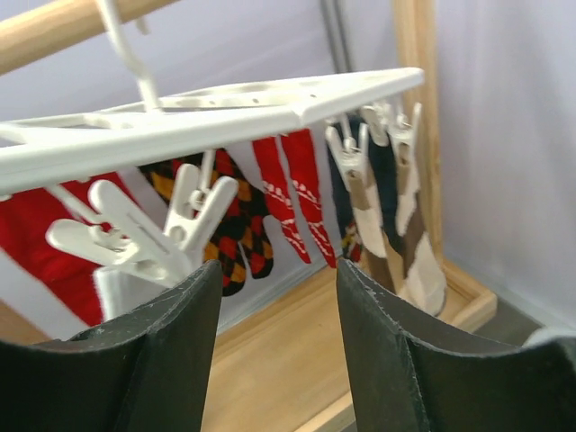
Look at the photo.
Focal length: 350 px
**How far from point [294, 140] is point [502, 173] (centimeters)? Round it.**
Roughly 29 centimeters.

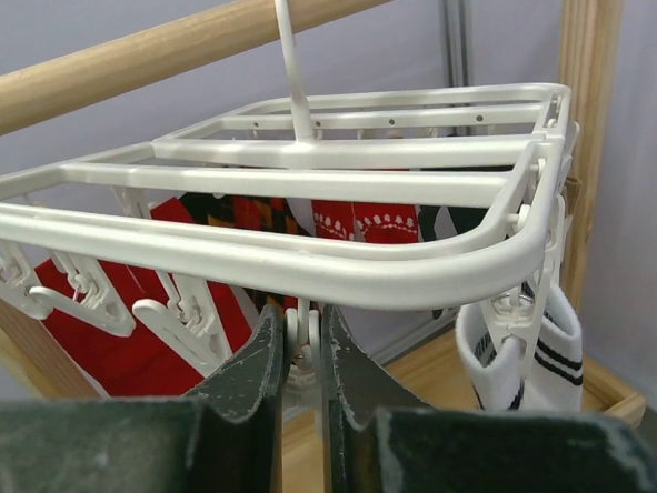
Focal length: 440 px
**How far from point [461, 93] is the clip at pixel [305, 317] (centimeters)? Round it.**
Roughly 28 centimeters.

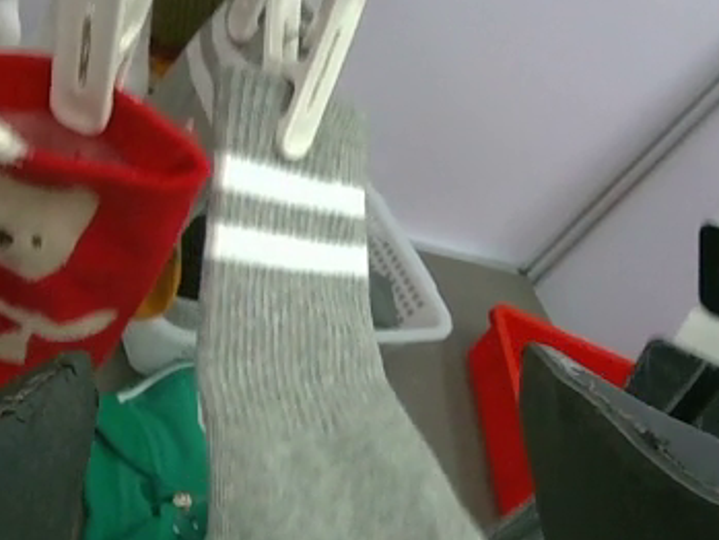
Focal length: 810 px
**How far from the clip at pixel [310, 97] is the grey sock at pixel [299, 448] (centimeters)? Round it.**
Roughly 10 centimeters.

